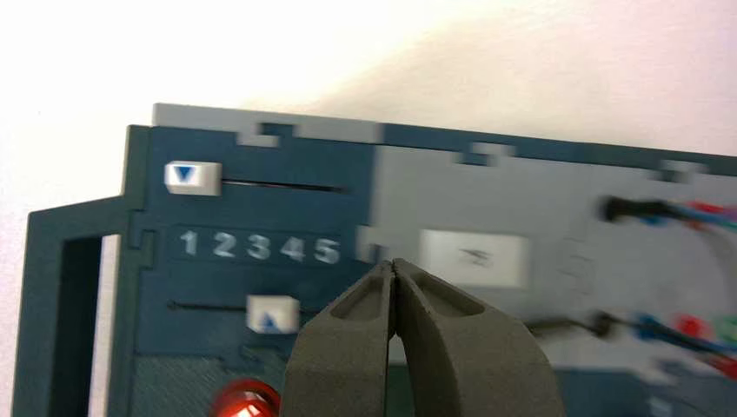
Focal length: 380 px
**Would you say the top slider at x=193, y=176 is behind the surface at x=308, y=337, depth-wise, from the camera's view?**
Yes.

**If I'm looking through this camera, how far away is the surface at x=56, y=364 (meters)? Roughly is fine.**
0.16 m.

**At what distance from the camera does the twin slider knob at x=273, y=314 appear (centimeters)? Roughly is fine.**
It's 16 cm away.

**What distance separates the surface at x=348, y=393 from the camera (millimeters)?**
Around 69 mm.

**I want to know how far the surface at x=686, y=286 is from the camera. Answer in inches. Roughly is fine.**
Its depth is about 7 in.

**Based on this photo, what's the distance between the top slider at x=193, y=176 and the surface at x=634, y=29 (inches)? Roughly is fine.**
About 13 in apart.

